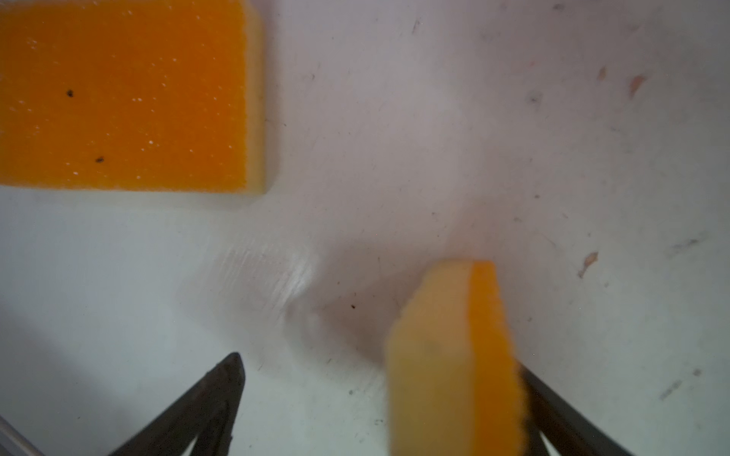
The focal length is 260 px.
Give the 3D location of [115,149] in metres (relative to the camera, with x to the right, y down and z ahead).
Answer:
(-0.100, -0.027, 0.101)

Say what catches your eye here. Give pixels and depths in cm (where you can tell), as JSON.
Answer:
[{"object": "tipped orange sponge", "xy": [454, 355]}, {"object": "flat orange sponge", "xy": [122, 94], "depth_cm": 9.9}]

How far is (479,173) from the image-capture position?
100 millimetres

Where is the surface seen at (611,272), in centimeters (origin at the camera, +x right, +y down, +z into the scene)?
(9.4, 1.8, 9.8)

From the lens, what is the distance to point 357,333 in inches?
4.43

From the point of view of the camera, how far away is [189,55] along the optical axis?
0.096 m

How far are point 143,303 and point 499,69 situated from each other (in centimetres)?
18.2

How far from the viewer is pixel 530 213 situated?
10.0 cm

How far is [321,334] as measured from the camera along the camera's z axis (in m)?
0.115

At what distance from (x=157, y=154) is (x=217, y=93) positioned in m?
0.033

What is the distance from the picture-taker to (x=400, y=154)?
10.3 cm

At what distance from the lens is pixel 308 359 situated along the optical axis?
0.116 meters

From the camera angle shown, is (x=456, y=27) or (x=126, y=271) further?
(x=126, y=271)

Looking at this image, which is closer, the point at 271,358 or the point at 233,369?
the point at 233,369

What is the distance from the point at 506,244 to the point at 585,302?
1.46 inches

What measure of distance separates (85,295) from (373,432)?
15.1 cm

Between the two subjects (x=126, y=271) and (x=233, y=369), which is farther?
(x=126, y=271)

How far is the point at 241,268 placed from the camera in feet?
0.379
